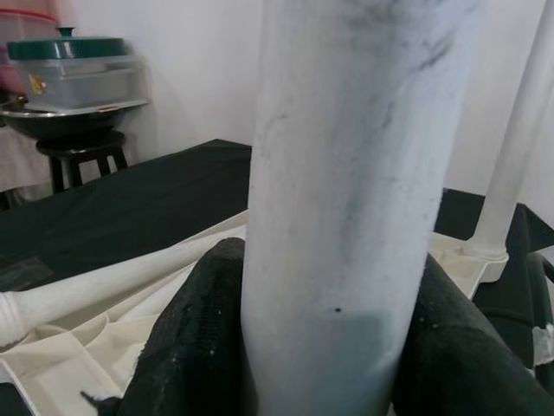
<question>the depth at pixel [336, 95], in millimeters? Roughly is fine. Answer in JSON.</question>
<answer>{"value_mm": 52}</answer>
<question>the depth at pixel [57, 61], in millimeters? Roughly is fine. Answer in JSON.</question>
<answer>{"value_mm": 905}</answer>
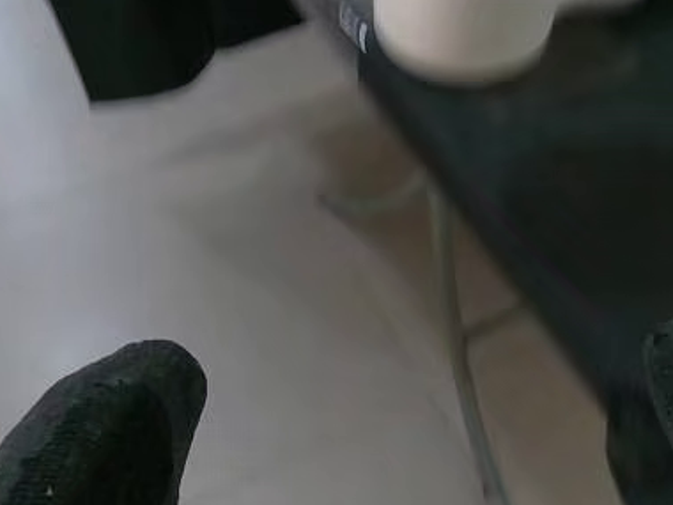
<question>the depth at pixel [464, 117], in millimeters? Roughly is fine. Answer in JSON.</question>
<answer>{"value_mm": 234}</answer>
<question>the depth at pixel [558, 275], in millimeters? Roughly is fine. Answer in JSON.</question>
<answer>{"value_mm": 200}</answer>
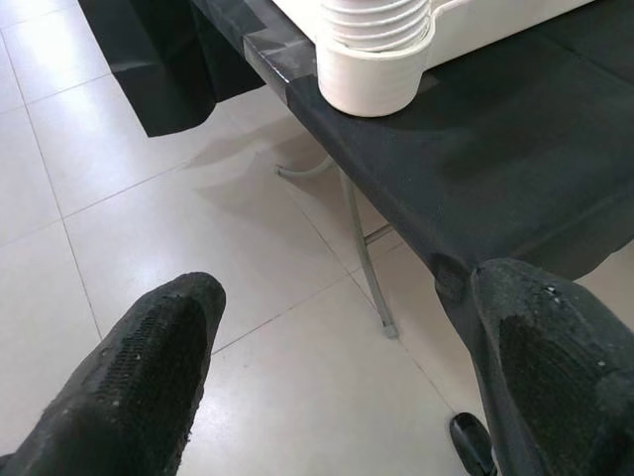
<question>the depth at pixel [389, 18], in millimeters? Roughly is fine. Answer in JSON.</question>
<answer>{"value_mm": 215}</answer>
<question>the depth at pixel [296, 173], in millimeters? Roughly is fine. Answer in JSON.</question>
<answer>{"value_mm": 1134}</answer>
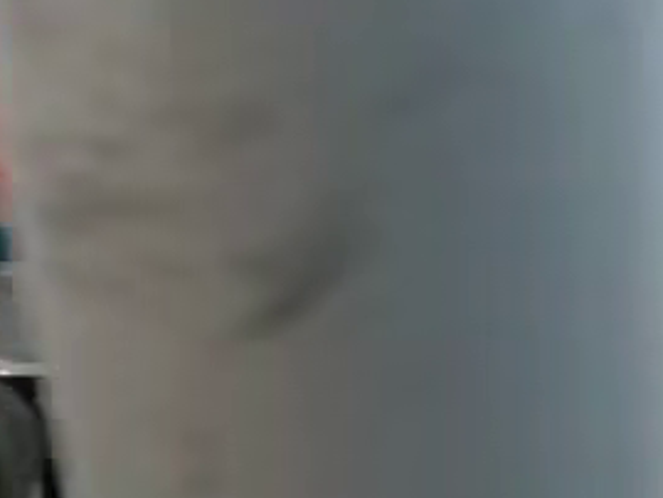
<question>the depth at pixel [580, 129], in millimeters? Roughly is fine. Answer in JSON.</question>
<answer>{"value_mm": 63}</answer>
<question>the depth at pixel [218, 16], in millimeters? Roughly is fine. Answer in JSON.</question>
<answer>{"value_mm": 58}</answer>
